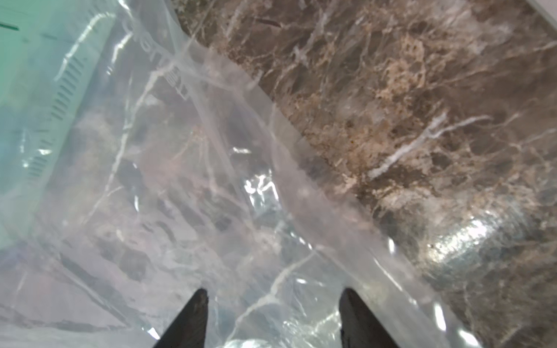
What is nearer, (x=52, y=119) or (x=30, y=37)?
(x=30, y=37)

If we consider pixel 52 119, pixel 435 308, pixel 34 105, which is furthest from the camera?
pixel 52 119

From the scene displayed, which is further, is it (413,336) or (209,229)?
(209,229)

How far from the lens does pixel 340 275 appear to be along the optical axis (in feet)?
0.530

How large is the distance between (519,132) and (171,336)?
16.2 centimetres

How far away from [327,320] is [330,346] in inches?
0.69

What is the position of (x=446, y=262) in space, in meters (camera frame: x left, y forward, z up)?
(-0.092, 0.140, -0.045)

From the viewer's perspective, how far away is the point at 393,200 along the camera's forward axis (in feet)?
0.467

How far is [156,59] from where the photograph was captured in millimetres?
174

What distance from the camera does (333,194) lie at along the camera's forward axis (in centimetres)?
15.3

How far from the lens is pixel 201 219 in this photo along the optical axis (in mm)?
189

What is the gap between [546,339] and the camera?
13.2 centimetres

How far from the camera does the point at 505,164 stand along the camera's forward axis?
122 millimetres

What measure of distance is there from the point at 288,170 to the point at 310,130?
27 mm

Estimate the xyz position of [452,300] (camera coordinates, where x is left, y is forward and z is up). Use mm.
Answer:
(-96, 143, -65)

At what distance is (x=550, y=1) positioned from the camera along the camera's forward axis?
0.112 metres

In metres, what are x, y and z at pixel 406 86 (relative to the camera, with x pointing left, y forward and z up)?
(-0.066, 0.129, 0.043)

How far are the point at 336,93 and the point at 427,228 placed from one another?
3.39 inches

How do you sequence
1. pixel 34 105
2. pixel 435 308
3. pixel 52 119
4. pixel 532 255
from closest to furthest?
pixel 532 255 → pixel 435 308 → pixel 34 105 → pixel 52 119

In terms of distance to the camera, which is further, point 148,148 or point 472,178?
point 148,148

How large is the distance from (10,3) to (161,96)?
0.284 feet

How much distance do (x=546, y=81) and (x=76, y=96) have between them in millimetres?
301

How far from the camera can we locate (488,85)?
0.387ft
